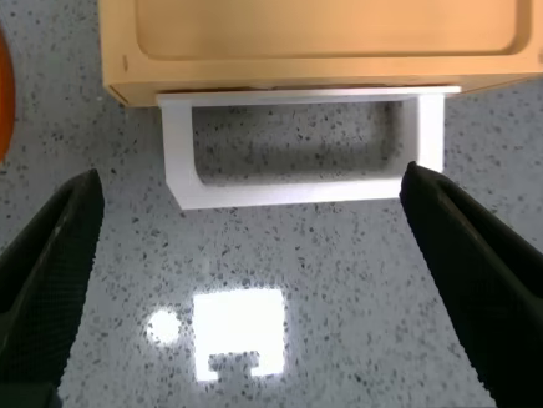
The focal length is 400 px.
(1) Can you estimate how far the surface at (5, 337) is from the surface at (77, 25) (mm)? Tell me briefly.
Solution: Between the surface at (77, 25) and the surface at (5, 337), the distance is 209 millimeters.
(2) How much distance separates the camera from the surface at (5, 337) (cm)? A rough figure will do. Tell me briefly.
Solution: From the lens, the surface at (5, 337) is about 6 centimeters away.
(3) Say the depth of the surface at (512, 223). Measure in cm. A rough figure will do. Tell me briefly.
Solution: From the lens, the surface at (512, 223) is about 29 centimeters away.
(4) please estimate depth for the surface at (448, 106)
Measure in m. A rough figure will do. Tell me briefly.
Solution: Looking through the camera, the surface at (448, 106) is about 0.27 meters away.
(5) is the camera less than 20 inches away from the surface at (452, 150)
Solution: Yes
